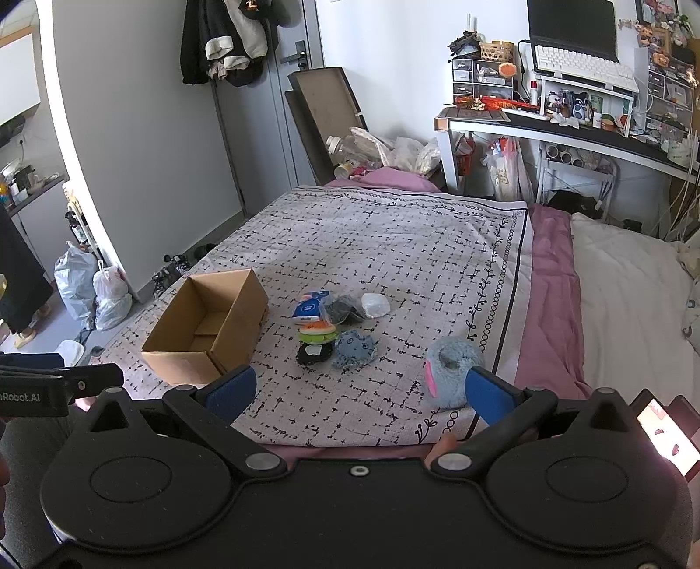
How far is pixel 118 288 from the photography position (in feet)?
4.238

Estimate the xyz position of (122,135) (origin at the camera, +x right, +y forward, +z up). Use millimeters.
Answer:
(-1116, 1107, 718)

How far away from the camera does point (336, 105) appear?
1193mm

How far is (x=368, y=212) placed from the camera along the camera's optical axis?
0.838 metres

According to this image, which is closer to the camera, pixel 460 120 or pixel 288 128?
pixel 460 120

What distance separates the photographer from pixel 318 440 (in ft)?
1.190

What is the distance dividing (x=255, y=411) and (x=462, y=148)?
38.39 inches

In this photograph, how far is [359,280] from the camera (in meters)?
0.612

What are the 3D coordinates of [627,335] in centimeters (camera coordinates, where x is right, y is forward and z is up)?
(47.0, 42.6, -8.1)

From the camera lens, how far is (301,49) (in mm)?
1182

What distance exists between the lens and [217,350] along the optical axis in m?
0.408

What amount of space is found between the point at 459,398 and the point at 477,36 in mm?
1187

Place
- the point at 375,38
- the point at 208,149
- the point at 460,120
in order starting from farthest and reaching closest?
1. the point at 208,149
2. the point at 375,38
3. the point at 460,120

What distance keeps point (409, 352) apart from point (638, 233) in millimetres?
738

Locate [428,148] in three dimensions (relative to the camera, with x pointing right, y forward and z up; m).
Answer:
(0.228, 1.003, 0.466)

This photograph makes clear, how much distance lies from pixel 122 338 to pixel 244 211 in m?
1.565

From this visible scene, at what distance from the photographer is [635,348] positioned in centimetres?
40.2

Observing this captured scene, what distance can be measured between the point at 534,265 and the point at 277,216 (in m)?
0.675

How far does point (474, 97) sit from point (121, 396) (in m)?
1.168

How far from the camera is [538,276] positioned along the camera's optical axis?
1.818 feet

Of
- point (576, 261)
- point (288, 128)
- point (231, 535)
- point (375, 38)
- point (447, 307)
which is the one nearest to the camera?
point (231, 535)

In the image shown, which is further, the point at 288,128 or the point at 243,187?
the point at 243,187

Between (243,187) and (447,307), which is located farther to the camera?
(243,187)
